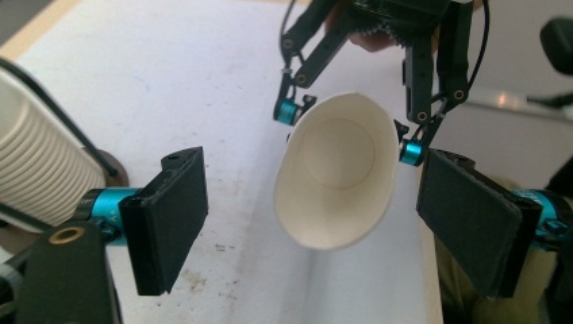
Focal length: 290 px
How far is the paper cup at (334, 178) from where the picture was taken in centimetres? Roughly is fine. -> It's roughly 18 centimeters from the lens.
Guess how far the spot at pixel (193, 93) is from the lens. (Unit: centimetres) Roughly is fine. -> Somewhere near 34 centimeters.
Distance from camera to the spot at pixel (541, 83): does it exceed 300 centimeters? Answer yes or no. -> No
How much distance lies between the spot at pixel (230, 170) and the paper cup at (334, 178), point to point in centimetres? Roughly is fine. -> Roughly 14 centimeters.
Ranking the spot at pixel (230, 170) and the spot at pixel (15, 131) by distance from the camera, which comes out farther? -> The spot at pixel (230, 170), it's more distant.
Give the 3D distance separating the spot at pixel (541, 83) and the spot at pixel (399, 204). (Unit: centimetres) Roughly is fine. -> Estimated: 146 centimeters.
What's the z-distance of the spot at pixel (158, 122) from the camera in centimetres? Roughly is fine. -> Roughly 32 centimeters from the viewpoint.
